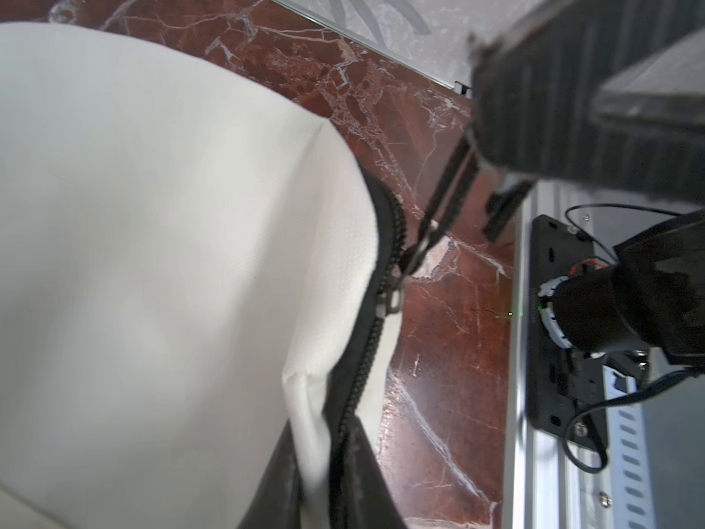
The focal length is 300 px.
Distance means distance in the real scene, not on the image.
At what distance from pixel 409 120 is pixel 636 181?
1.060 ft

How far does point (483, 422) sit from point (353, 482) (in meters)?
0.22

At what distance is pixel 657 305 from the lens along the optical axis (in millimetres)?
214

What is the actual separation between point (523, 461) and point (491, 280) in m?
0.14

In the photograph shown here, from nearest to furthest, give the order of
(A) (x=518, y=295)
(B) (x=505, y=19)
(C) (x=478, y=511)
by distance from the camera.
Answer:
(C) (x=478, y=511) < (A) (x=518, y=295) < (B) (x=505, y=19)

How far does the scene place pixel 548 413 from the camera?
10.31 inches

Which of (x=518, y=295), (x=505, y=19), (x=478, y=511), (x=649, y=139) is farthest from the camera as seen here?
(x=505, y=19)

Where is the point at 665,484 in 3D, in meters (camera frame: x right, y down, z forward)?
(0.267, 0.177, 0.284)

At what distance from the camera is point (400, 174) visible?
0.31m

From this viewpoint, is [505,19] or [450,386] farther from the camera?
[505,19]

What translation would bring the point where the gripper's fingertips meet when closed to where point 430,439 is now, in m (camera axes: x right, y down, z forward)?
(0.067, 0.074, 0.137)

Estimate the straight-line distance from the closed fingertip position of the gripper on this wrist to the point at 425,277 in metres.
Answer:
0.20

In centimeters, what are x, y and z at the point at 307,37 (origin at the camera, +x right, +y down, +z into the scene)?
(-5.4, -24.4, 33.6)

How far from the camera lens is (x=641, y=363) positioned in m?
0.32

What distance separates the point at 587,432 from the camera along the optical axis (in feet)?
0.87

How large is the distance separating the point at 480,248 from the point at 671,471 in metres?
0.24

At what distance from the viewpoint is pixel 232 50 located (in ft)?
0.97

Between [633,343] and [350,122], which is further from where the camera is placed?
[350,122]

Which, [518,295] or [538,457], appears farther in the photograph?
[518,295]

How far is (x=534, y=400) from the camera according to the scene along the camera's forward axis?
0.868 ft

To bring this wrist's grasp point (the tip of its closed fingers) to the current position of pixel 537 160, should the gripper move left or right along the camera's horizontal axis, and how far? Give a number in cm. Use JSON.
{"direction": "right", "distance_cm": 4.0}

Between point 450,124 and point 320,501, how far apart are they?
1.232 ft

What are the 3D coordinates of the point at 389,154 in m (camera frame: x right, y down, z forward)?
(0.037, -0.107, 0.315)

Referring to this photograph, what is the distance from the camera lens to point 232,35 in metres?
0.30

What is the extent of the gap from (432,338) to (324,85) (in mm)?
266

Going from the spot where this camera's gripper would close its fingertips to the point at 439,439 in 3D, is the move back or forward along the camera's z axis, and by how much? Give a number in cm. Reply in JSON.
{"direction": "forward", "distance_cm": 13.9}

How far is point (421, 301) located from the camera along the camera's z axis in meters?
0.27
